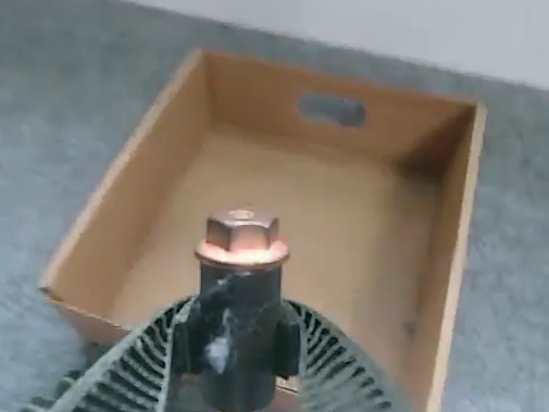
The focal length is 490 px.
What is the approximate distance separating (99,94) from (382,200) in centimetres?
23.4

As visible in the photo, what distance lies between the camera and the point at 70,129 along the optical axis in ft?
1.22

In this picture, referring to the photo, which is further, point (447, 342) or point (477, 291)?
point (477, 291)

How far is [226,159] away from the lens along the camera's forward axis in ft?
1.15

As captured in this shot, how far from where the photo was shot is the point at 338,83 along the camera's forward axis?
1.022 feet

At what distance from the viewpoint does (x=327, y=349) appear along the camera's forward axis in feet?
0.34

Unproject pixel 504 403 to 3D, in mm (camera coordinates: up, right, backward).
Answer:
(-102, 119, -254)

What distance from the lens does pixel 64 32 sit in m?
0.44

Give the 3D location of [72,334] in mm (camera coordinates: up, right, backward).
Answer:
(-74, -116, -287)

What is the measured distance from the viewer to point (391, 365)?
0.27 metres

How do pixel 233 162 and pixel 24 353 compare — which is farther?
pixel 233 162

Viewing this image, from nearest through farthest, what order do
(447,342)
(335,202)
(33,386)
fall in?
(447,342) → (33,386) → (335,202)

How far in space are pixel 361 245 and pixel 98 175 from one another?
18.7cm

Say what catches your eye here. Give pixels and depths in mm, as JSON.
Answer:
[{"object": "cardboard box", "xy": [127, 189], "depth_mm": 277}, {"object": "sleeved bolt", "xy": [237, 284], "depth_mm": 104}]

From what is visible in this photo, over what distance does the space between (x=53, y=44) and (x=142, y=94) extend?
0.348 feet

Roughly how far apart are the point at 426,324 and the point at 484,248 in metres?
0.09

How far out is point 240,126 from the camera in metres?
0.37

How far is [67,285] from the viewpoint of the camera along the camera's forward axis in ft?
0.80
